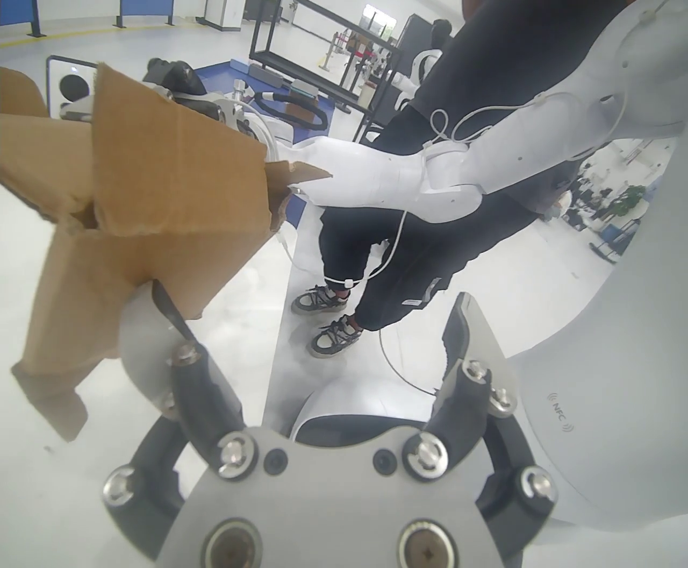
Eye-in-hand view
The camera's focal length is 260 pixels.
1. Determine whether the point at <313, 328> or the point at <304, 429> is closer to the camera.
the point at <304, 429>
2. Determine whether the point at <242, 339> or the point at <524, 272> is closer to the camera.
the point at <242, 339>
3. Determine whether the point at <95, 523> or the point at <559, 144> is closer to the camera.
the point at <95, 523>
4. What distance is the point at <496, 459> from the camera at? No need to be exact.
approx. 74 mm
5. Calculate the distance from the point at <242, 339> to the point at <496, 459>. No need to be exact.
approx. 373 mm
6. How far are the point at <313, 328> and the point at <524, 272> from each other? No need to be exact.
approx. 2921 mm
